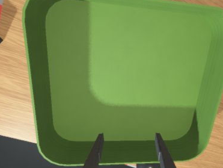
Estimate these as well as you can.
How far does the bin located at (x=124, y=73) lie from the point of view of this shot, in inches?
Somewhere near 11.3 in.

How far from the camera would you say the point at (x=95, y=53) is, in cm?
About 27.5 cm.

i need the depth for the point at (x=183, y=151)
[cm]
Close to 29.6 cm.

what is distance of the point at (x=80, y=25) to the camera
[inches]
It's about 10.3 in away.

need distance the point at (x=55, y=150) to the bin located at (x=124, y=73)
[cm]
About 18.9 cm, straight-line.

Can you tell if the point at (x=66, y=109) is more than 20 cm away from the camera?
Yes.

